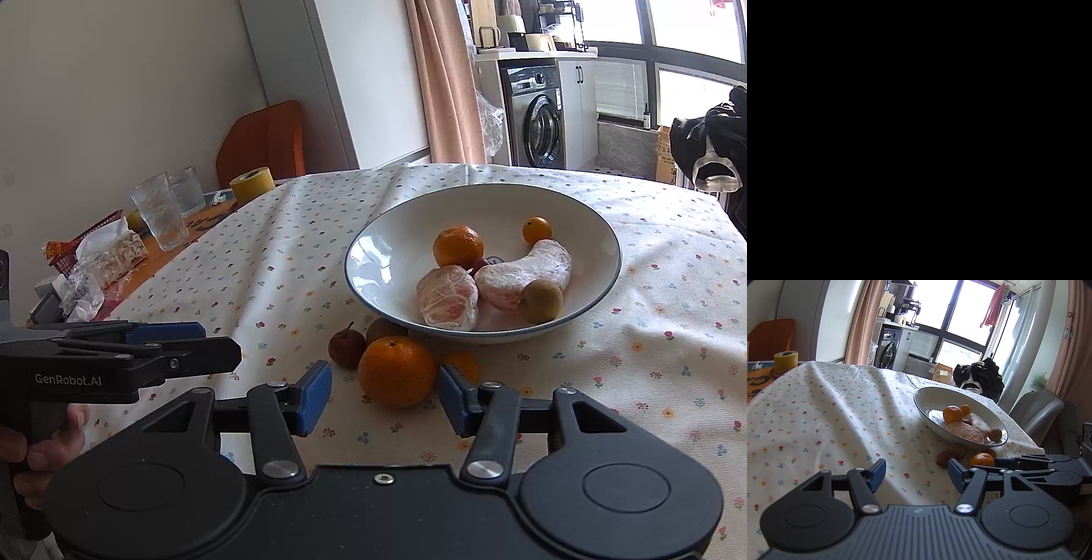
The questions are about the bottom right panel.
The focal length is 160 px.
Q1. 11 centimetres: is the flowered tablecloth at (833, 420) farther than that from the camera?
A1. yes

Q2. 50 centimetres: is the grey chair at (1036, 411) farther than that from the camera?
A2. yes

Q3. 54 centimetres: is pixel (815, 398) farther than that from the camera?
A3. no

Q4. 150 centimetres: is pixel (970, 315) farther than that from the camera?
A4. yes

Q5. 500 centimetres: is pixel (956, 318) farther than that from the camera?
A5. no

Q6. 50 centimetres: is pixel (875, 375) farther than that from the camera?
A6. no

